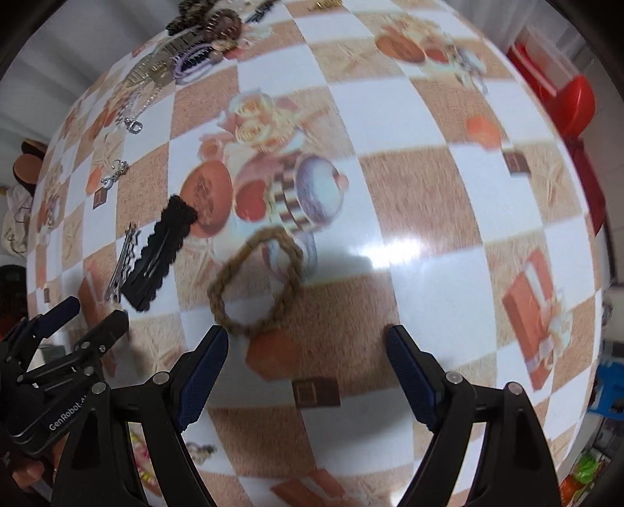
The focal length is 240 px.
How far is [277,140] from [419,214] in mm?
97

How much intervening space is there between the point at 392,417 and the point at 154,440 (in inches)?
4.91

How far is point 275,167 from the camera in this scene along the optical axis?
13.4 cm

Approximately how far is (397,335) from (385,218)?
0.06 metres

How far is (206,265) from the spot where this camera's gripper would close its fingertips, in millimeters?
71

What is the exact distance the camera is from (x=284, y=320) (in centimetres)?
12.7

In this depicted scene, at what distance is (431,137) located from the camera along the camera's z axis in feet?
0.40

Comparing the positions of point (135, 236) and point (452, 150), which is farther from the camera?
point (135, 236)

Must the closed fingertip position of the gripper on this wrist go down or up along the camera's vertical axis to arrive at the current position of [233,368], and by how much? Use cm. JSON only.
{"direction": "down", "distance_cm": 2.5}

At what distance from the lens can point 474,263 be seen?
0.374ft

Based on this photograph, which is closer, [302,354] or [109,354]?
[302,354]

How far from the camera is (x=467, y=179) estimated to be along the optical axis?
0.383 ft

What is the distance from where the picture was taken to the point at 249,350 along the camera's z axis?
0.423 feet

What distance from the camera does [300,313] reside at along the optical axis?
12.7cm

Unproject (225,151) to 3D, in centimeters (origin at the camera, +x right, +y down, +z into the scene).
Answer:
(-5.4, -7.7, 14.1)

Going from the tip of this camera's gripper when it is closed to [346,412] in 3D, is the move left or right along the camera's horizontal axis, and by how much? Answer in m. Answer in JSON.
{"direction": "right", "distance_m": 0.023}

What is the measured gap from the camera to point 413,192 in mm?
122

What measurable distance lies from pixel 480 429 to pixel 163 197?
0.28 m

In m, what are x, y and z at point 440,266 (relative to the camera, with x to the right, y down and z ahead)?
(0.074, 0.000, 0.117)

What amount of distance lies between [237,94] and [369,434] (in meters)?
0.25

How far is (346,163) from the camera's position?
12.8 centimetres

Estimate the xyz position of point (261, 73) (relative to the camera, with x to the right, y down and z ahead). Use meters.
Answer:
(-0.036, -0.154, 0.144)

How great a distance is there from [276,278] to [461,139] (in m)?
0.15

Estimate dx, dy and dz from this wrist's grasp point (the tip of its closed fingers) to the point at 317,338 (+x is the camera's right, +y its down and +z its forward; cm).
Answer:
(0.5, 0.2, -0.5)
